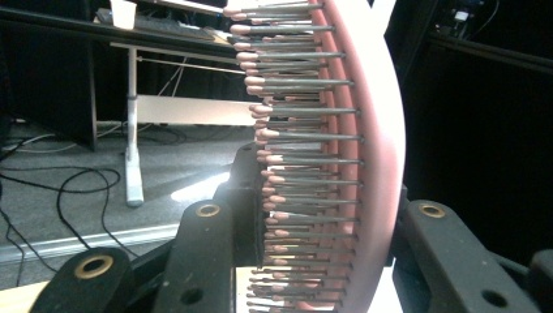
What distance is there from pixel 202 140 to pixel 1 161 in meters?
1.015

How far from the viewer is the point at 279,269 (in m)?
0.090

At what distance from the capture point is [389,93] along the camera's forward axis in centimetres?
6.8

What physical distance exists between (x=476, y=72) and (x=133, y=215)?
5.037 ft

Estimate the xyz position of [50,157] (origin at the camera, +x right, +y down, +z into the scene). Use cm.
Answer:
(-114.6, 0.1, 142.2)

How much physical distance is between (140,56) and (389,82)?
150.4 centimetres

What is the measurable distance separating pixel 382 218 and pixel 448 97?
4.475 ft

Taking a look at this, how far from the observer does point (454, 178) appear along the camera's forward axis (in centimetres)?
119.1

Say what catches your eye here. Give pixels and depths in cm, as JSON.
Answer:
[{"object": "hairbrush", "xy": [339, 162], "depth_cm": 7.3}]

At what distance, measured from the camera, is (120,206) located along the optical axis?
126.6 centimetres

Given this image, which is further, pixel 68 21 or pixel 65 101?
pixel 65 101

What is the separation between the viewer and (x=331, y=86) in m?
0.072

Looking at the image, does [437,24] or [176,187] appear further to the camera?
[176,187]

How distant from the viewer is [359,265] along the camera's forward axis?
7.7 cm

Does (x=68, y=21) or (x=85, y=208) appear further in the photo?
(x=85, y=208)

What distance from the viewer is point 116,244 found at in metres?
1.097

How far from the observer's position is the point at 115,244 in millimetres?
1096

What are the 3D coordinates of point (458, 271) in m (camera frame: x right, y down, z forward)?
(0.035, 0.022, 0.054)
